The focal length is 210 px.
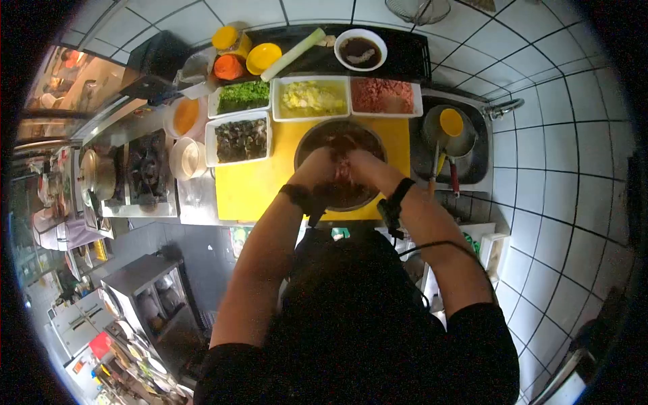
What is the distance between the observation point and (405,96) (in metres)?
0.51

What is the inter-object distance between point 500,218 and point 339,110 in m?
0.74

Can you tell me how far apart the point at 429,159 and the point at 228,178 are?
64.2cm

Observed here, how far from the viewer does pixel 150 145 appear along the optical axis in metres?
0.57

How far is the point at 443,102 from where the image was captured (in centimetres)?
63.0

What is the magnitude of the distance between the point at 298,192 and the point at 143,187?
2.313 feet

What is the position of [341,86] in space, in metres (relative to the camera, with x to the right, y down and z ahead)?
(0.041, -0.316, 0.492)

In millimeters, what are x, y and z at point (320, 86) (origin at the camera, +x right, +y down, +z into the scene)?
(-16, -319, 499)

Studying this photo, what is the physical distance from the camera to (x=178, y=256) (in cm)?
135.3

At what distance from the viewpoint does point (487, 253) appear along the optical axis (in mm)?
558

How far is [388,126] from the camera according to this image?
0.50 meters

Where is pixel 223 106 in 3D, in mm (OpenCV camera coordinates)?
(-315, -298, 529)

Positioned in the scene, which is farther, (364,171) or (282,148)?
(282,148)

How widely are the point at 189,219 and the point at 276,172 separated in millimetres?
385

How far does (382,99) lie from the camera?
0.52 metres

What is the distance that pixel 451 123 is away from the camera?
2.063 feet

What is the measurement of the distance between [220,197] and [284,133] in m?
0.27

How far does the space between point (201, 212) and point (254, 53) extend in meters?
0.53

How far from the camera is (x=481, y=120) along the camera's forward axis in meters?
0.61
